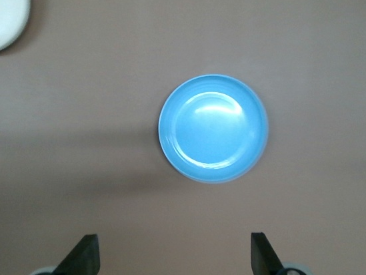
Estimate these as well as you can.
Per the wrist feed, pointing the jaws at the sky blue plate at (211, 128) needs a move up.
The off-center distance of the sky blue plate at (211, 128) from the gripper centerline is 5.1 cm right.
The gripper's remaining advance to be level with the sky blue plate at (211, 128) is 33.4 cm.
